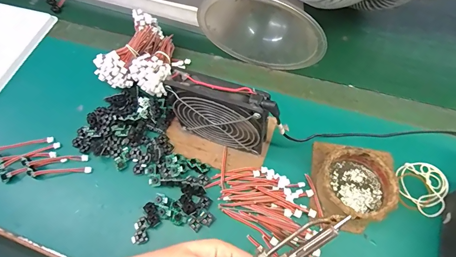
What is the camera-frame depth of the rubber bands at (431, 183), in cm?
38.6
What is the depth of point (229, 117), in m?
0.368
